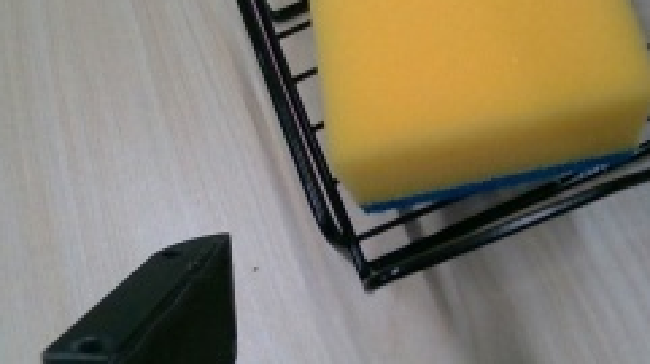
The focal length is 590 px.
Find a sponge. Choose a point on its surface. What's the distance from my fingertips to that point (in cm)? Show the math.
Where the fingertips would meet: at (444, 257), depth ≈ 11.2 cm
Sponge: at (489, 79), depth ≈ 12.2 cm
Ahead = object depth - fingertip depth = 12.2 - 11.2 = 1.0 cm
Right of the fingertips ≈ 1.0 cm
Down from the fingertips ≈ -3.6 cm
Straight-line distance = √(ahead² + right² + down²) = √(1.0² + 1.0² + (-3.6)²) = 3.9 cm
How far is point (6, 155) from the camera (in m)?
0.223
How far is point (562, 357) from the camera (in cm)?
16.7
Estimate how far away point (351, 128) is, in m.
0.124
